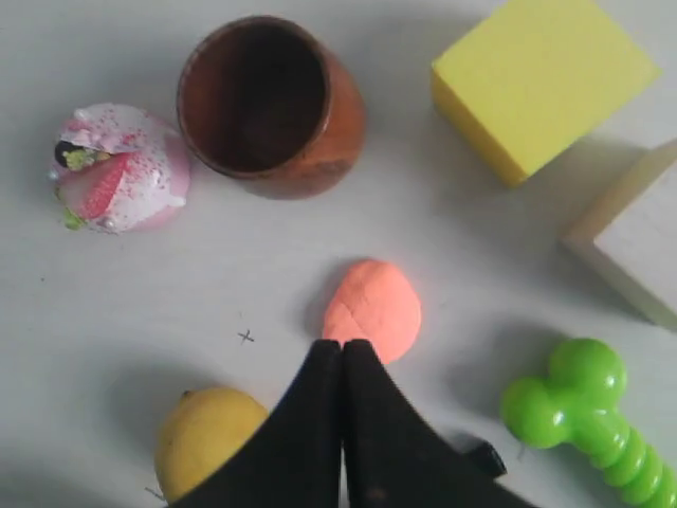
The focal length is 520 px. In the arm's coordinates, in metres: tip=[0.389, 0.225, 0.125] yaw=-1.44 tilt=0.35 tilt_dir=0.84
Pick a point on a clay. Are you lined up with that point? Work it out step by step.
Clay: at (372, 309)
Where the gripper would land: (402, 273)
Offset right in the picture ≈ -0.014 m
Offset up in the picture ≈ -0.018 m
Picture right, in the arm's axes = (cos(yaw), sin(yaw)) = (cos(-1.44), sin(-1.44)) = (0.130, -0.991)
Picture up, in the arm's axes = (-sin(yaw), cos(yaw)) = (0.991, 0.130)
Move = offset right × picture right + offset up × picture up = -0.014 × (0.130, -0.991) + (-0.018) × (0.991, 0.130) = (-0.020, 0.012) m
Target = tip + move = (0.389, 0.225) + (-0.020, 0.012) = (0.369, 0.237) m
Distance to move = √((-0.020)² + 0.012²) = 0.023 m
Lined up (within 0.02 m)? 0.023 ≥ 0.02, so no
